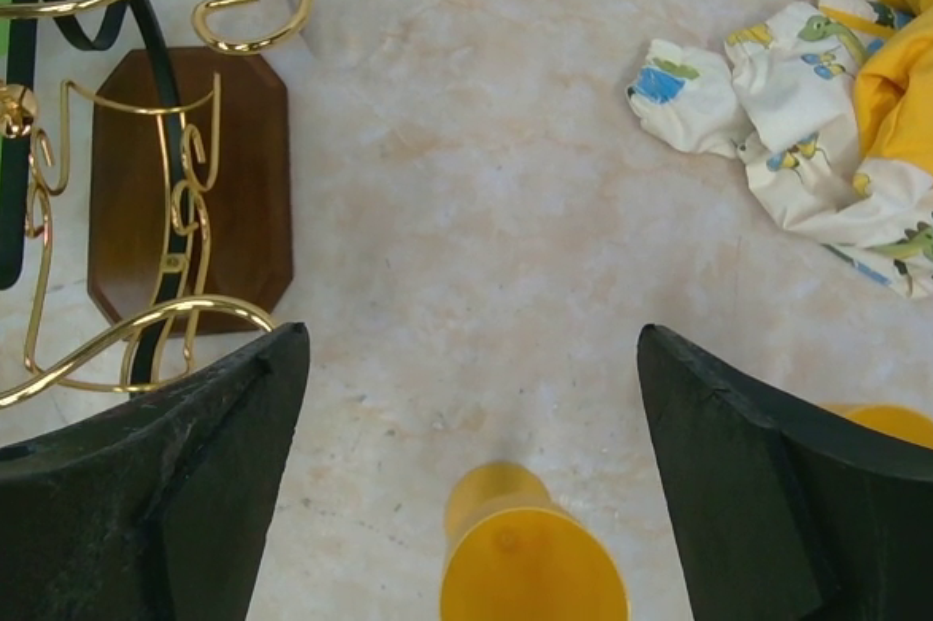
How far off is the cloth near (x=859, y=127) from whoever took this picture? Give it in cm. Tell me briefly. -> Close to 43.3 centimeters.
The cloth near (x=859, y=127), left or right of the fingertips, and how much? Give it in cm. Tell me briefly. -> About 26.4 centimeters to the right.
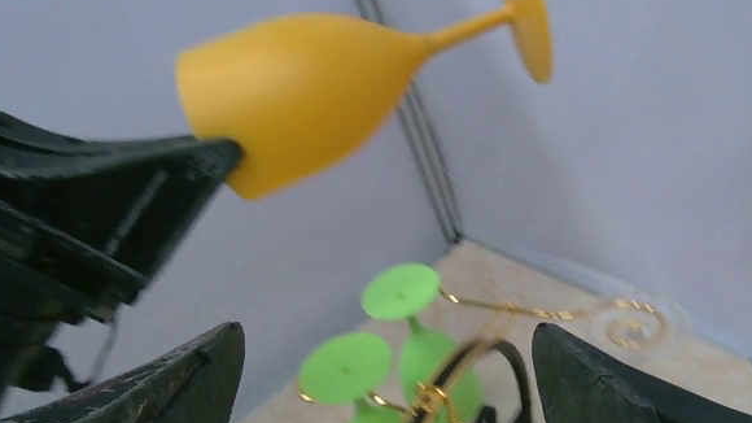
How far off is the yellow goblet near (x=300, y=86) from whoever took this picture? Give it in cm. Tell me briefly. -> Close to 23.2 centimeters.
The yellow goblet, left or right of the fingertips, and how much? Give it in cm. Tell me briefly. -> About 4.2 centimeters to the left.
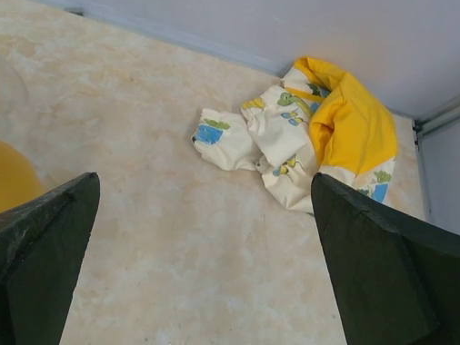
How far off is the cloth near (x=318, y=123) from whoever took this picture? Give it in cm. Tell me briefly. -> Close to 46.6 centimeters.
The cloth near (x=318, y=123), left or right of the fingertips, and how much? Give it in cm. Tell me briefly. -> About 14.1 centimeters to the right.
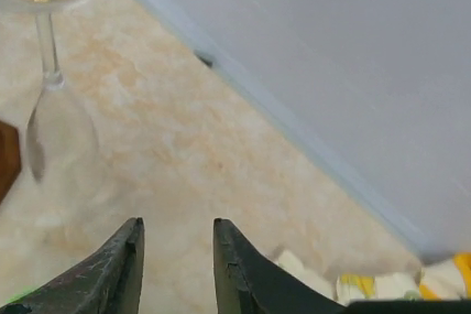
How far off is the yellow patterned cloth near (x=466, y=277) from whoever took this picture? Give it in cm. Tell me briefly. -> Close to 43.0 centimeters.
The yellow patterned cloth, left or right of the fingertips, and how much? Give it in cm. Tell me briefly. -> About 28.2 centimeters to the right.
